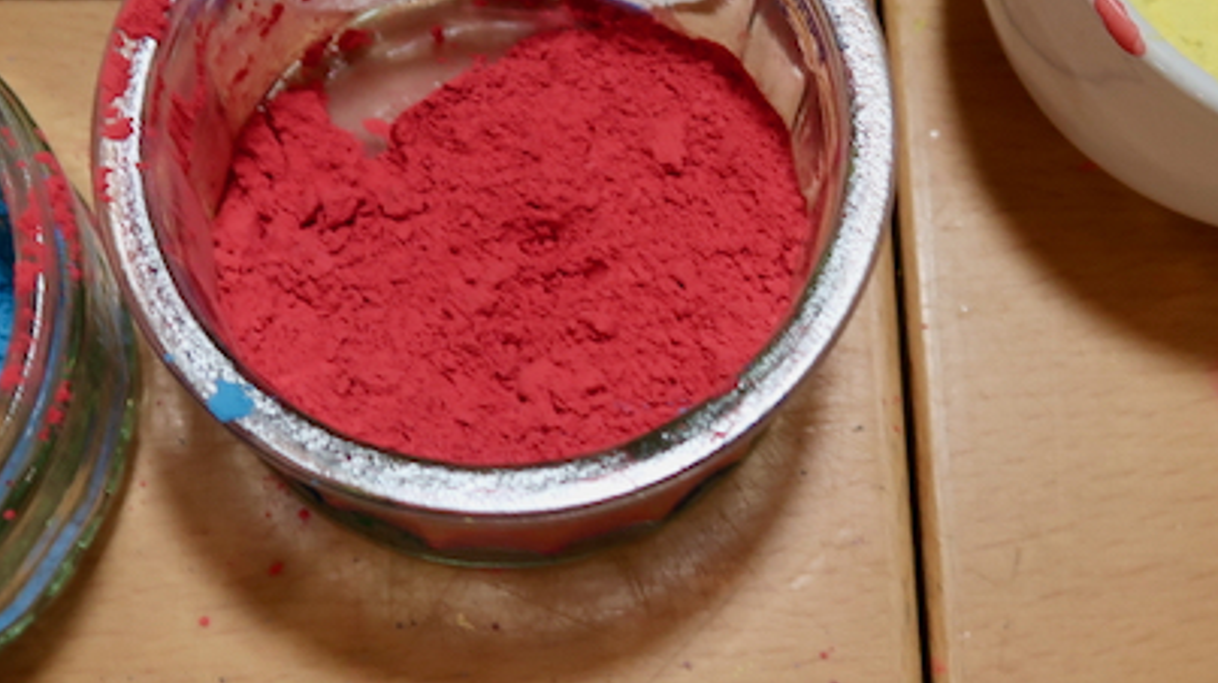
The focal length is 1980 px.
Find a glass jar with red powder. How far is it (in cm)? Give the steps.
Pixel: (497, 158)
Opposite edges: (110, 243), (884, 67)
Span in pixels = sqrt((884 - 110)^2 + (243 - 67)^2) = 794 px
Actual span ≈ 8.2 cm
Depth = focal length * actual span / span in pixels = 1980 * 8.2 / 794 = 20.4 cm
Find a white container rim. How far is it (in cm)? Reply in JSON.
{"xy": [1168, 55], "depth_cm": 19.3}
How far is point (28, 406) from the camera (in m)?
0.19
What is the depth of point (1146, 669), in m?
0.21
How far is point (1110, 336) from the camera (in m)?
0.22
